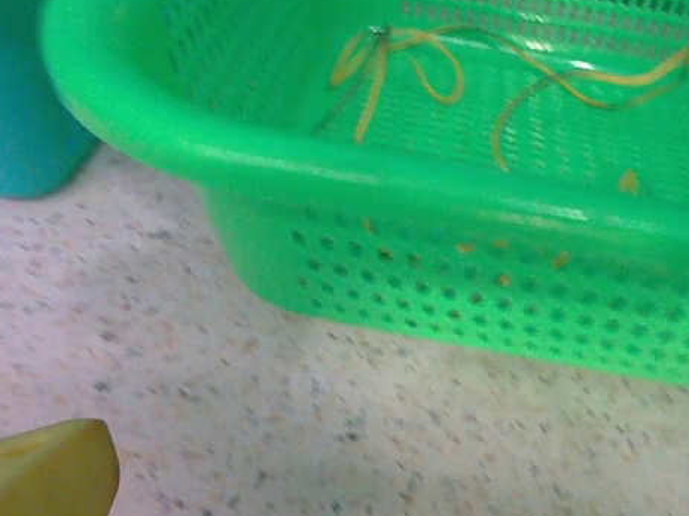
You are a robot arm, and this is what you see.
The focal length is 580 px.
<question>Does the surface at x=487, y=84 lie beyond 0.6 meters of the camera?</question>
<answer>no</answer>
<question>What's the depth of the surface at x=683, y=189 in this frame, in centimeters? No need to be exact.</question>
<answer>Approximately 25 centimeters.</answer>
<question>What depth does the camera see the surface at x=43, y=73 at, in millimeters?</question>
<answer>That's 179 millimeters.</answer>
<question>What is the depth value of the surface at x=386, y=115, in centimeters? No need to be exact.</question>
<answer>27 centimeters from the camera.</answer>
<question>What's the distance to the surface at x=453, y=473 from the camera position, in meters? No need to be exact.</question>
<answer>Roughly 0.17 meters.</answer>
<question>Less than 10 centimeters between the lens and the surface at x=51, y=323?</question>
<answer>no</answer>
